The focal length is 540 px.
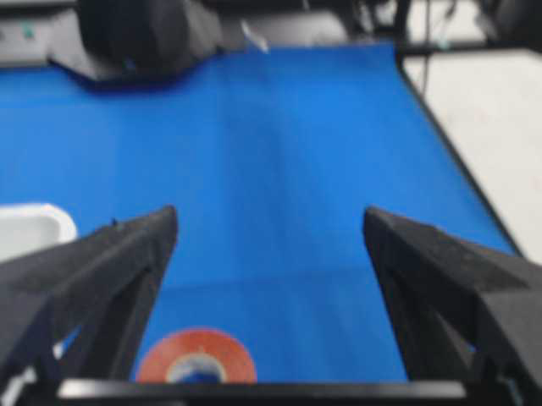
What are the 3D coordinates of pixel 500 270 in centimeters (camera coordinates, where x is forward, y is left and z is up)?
(10.4, -4.6, -1.4)

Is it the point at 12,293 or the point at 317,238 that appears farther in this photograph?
the point at 317,238

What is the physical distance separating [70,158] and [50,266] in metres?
0.450

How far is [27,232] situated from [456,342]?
398 mm

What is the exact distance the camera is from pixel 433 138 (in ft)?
1.899

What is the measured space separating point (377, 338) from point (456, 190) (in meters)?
0.194

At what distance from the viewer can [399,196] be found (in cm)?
50.8

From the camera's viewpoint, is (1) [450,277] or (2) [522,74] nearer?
(1) [450,277]

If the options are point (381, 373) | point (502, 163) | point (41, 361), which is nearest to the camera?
point (41, 361)

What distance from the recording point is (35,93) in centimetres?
61.0

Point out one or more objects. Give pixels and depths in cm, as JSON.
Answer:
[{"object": "tape", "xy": [197, 359], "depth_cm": 35.2}]

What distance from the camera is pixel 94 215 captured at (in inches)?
18.74

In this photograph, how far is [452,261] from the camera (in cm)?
10.9

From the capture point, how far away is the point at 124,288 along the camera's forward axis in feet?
0.454

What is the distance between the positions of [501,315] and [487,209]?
0.450 meters

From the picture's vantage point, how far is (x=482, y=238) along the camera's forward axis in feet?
1.554

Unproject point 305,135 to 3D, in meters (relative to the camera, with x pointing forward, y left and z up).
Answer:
(0.572, -0.047, 0.068)

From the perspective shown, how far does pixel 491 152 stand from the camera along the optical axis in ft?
1.909
